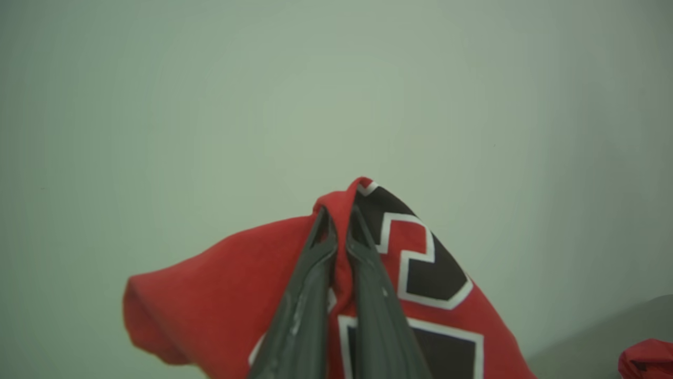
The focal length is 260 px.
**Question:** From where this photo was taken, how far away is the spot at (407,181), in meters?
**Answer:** 0.532 m

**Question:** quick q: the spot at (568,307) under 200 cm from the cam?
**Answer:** yes

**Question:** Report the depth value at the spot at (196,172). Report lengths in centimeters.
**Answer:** 41.1 cm

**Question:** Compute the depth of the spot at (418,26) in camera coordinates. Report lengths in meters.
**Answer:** 0.523 m

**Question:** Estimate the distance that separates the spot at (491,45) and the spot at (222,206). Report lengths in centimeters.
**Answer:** 68.8 cm

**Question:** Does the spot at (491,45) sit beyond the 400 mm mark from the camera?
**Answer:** yes

